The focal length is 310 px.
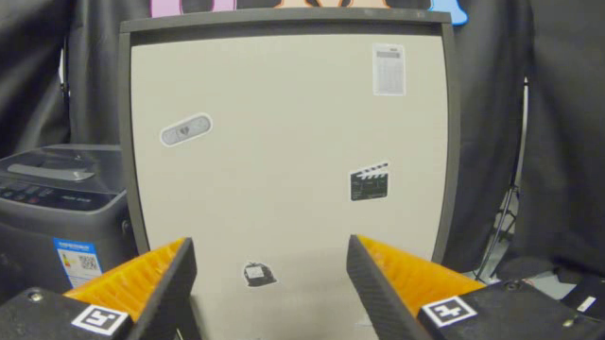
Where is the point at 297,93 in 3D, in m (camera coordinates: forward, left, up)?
(0.296, 0.005, 0.087)

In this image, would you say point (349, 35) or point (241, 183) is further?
point (241, 183)

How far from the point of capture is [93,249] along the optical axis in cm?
34.2

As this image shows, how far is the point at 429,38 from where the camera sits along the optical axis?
0.942 feet

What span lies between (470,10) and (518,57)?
0.258 meters

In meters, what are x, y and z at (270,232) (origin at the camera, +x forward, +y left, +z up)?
(0.341, 0.034, -0.082)

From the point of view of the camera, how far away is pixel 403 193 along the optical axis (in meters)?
0.342

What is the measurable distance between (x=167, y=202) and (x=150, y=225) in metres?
0.043

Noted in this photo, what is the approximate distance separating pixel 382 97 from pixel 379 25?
3.40 inches

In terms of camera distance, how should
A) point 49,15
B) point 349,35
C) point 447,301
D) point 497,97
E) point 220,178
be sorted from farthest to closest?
point 497,97 → point 49,15 → point 220,178 → point 349,35 → point 447,301

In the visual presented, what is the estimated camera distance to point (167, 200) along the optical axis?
12.51 inches

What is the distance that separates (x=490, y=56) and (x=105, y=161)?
1.078 m

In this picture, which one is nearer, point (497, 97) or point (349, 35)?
point (349, 35)

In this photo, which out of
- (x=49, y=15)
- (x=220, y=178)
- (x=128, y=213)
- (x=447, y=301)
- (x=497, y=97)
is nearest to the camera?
(x=447, y=301)

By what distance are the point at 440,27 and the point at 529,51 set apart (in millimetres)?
871

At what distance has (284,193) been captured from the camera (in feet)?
1.076

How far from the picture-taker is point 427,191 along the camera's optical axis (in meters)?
0.345

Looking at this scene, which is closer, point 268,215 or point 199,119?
point 199,119

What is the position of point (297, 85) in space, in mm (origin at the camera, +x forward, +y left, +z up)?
(294, 4, 95)

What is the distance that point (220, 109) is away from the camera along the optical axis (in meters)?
0.295

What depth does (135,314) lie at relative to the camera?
8.4cm

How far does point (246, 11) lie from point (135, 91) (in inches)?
5.91

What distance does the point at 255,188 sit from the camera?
0.323m
